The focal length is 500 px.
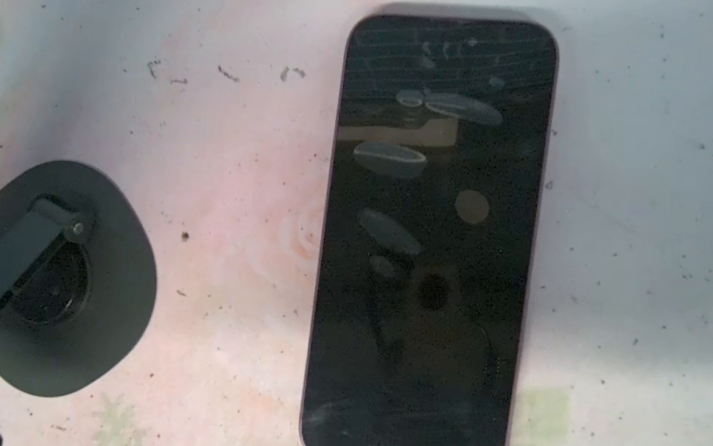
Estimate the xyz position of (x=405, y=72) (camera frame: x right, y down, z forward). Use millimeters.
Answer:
(17, -46, 177)

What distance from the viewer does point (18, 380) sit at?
0.627ft

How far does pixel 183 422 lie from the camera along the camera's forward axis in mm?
180

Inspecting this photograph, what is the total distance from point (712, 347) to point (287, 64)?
173mm

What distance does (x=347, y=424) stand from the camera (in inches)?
6.50

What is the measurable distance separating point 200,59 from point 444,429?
156 millimetres

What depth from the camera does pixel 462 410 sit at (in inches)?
6.31

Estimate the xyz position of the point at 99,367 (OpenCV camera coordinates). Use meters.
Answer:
(-0.100, 0.053, 0.187)

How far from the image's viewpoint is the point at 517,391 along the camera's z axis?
16.6 centimetres

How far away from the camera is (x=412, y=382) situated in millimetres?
164

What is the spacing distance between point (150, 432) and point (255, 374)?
0.154ft

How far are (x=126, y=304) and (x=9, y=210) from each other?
0.206 feet

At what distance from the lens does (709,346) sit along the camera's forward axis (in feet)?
0.525

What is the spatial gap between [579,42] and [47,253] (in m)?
0.200

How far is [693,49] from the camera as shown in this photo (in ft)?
0.575

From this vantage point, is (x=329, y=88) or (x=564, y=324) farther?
(x=329, y=88)

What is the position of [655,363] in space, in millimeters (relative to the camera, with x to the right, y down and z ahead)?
(99, 44, 161)

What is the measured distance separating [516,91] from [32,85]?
18.8cm

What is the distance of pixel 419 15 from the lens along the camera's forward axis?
0.178 metres
